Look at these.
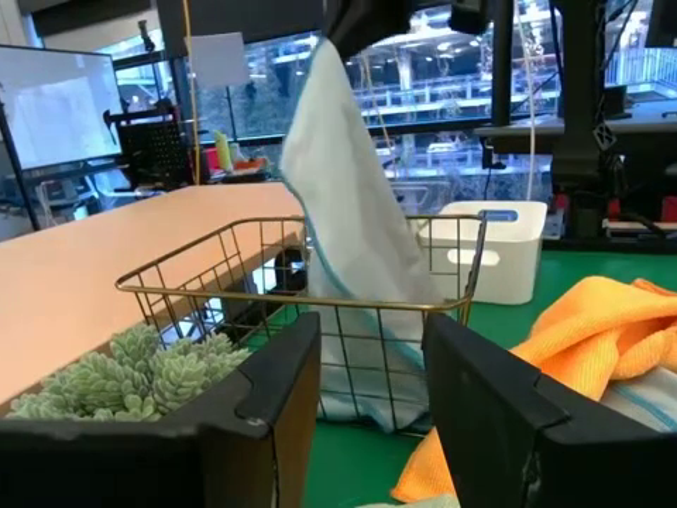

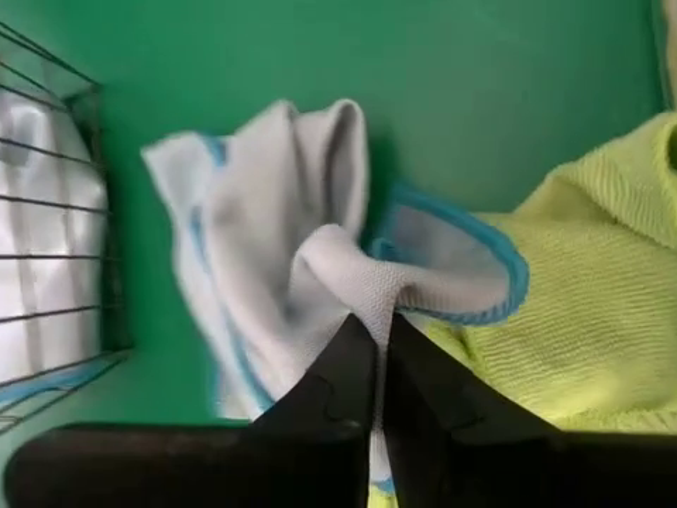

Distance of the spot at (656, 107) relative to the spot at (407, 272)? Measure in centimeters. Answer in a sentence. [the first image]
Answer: The 3D distance between the spot at (407, 272) and the spot at (656, 107) comes to 115.0 centimetres.
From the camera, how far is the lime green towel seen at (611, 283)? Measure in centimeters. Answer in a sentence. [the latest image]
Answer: Looking through the camera, the lime green towel seen at (611, 283) is about 14.1 centimetres away.
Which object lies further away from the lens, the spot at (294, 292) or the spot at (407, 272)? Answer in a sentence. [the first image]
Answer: Of the spot at (294, 292) and the spot at (407, 272), the camera is farther from the spot at (294, 292).
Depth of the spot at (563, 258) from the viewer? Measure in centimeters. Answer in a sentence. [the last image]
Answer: The range from the camera to the spot at (563, 258) is 14.7 centimetres.
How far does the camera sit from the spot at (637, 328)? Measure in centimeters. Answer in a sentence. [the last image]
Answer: The depth of the spot at (637, 328) is 13.8 centimetres.
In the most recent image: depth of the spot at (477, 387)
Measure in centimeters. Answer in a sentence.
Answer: The distance between the camera and the spot at (477, 387) comes out to 7.0 centimetres.
